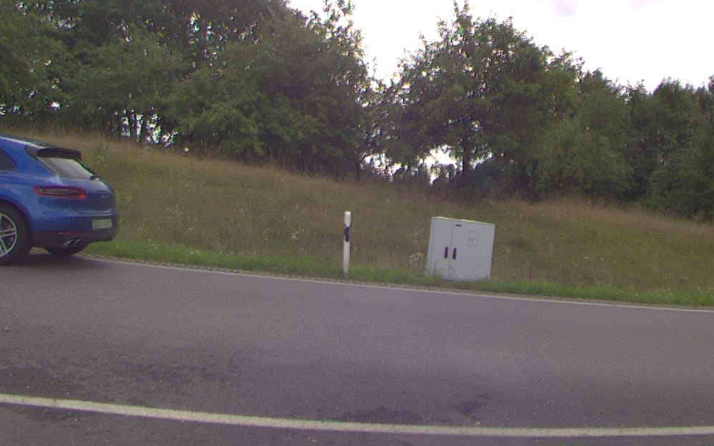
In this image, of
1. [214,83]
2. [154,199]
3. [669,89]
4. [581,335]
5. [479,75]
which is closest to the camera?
[581,335]

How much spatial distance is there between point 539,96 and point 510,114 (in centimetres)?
100

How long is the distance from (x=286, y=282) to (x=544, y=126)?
544 inches

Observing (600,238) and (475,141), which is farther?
(475,141)

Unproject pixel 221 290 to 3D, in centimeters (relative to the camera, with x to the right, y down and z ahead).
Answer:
(-166, 80, 885)

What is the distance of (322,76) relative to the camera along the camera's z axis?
92.4ft

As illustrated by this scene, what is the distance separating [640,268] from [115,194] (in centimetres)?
1450

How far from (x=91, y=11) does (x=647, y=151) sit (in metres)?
33.6

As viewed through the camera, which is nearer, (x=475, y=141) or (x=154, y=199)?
(x=154, y=199)

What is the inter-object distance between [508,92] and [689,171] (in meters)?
16.4

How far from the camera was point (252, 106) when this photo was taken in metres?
24.8

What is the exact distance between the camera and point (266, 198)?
18802 mm

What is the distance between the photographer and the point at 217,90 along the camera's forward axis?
90.0 ft

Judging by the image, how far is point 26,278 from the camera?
818cm

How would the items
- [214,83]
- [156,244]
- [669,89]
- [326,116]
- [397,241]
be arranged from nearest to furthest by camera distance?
[156,244], [397,241], [326,116], [214,83], [669,89]

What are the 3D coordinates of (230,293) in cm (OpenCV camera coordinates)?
(-152, 81, 867)

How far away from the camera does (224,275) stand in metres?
10.3

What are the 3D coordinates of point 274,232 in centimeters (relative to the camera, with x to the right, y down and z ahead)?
(-189, 20, 1661)

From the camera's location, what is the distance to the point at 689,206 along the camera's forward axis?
30.9m

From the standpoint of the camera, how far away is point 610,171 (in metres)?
30.0

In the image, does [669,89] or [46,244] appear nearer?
[46,244]

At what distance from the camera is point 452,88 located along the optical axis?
2085 cm

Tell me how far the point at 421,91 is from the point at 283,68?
5551 millimetres
